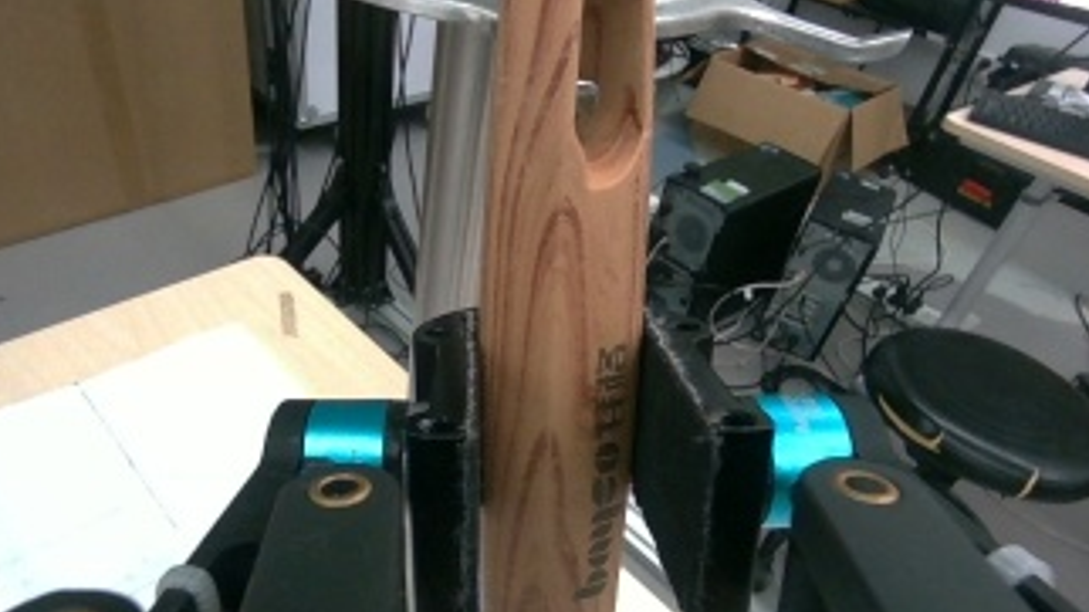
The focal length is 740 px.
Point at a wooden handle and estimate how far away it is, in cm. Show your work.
Location: (569, 278)
Endpoints: (482, 339), (638, 347)
Apparent size = √((638 − 482)² + (347 − 339)²) = 156 px
Physical size ≈ 1.9 cm
Depth = focal length × physical size ÷ apparent size = 740 × 1.9 ÷ 156 = 9.0 cm
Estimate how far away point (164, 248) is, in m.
1.765
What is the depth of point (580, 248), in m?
0.085
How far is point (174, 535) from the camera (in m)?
0.464
